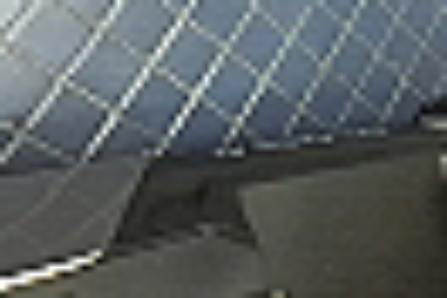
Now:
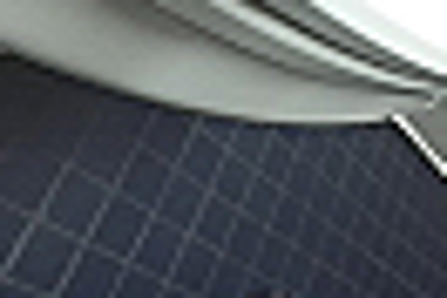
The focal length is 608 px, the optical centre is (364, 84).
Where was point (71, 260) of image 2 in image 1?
[356, 8]
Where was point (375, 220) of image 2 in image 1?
out of view
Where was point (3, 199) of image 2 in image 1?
out of view
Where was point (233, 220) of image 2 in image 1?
out of view
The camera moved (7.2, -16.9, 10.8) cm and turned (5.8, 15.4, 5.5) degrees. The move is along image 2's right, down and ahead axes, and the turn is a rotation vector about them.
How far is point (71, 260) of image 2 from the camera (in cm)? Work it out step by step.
In image 1: (356, 8)
Lens distortion: small
Corrected for the turn = (356, 8) rotated by (-5.8, -15.4, -5.5) degrees = (184, 78)
Disparity in y = 78 - 260 = -182 px
Pixels from centre = 78 - 84 = -6 px
Depth = (focal length · move down - pixels from centre · move ahead) / disparity = (608 · (-16.9) - (-6) · 10.8) / (-182) = (-10275.2 - (-64.8)) / (-182) = -10210.4 / (-182) = 56.1 cm
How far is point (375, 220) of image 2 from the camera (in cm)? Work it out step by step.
In image 1: out of view, so can't triangulate
Depth by eye ≈ 92.3 cm
